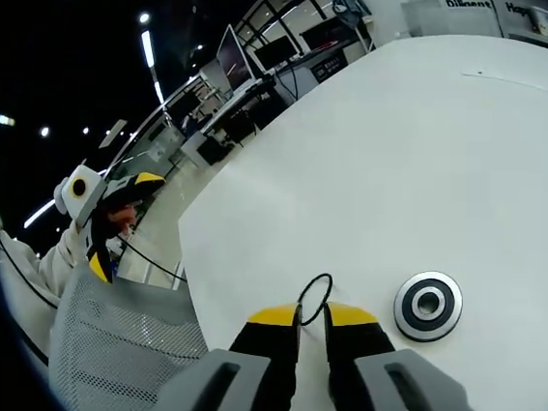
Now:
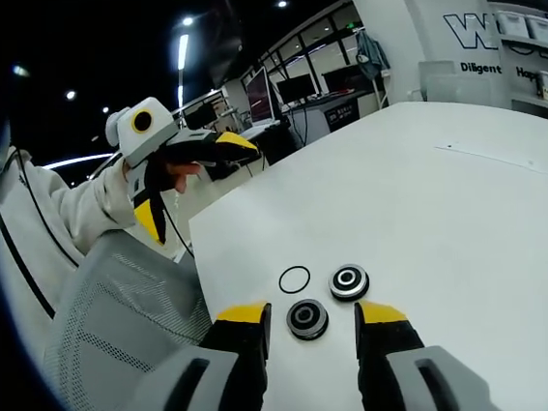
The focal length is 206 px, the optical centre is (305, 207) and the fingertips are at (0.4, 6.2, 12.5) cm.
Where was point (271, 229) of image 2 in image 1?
[275, 202]
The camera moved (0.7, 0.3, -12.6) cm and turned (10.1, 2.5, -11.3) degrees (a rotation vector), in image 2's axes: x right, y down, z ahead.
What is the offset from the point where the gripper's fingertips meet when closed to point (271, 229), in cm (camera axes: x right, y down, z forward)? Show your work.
In image 1: (275, 202)
Lens distortion: small
With the camera's turn undone = (275, 202) rotated by (-10.1, -2.5, 11.3) degrees = (263, 232)
Shift in x = 263 − 271 = -8 px, too small to triangulate
Depth by eye ≈ 36.9 cm
Right of the camera = (x − centre x) × depth ÷ focal length = (271 − 305) × 36.9 ÷ 206 = -6.1 cm
Down from the camera = (y − centre y) × depth ÷ focal length = (229 − 207) × 36.9 ÷ 206 = 3.9 cm
From the fingertips = (right, down, depth) − fingertips = (-6.1, 3.9, 36.9) − (0.4, 6.2, 12.5) = (-6.5, -2.3, 24.4) cm
Would closing now pinch that exact spot? no
